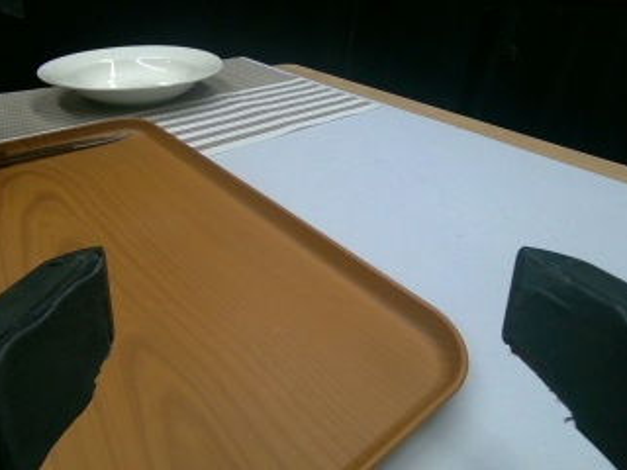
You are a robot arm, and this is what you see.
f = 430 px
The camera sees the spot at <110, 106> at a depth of 46.2 centimetres.
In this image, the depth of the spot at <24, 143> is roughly 35.0 centimetres.
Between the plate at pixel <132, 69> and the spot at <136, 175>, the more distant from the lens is the plate at pixel <132, 69>.
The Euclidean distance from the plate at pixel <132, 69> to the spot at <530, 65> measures 91.1 centimetres.
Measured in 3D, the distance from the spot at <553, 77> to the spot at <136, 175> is 103.7 centimetres.
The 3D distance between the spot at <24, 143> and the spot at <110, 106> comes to 13.2 centimetres.
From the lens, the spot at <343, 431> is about 17.0 centimetres away.
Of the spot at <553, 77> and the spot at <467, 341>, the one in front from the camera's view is the spot at <467, 341>.
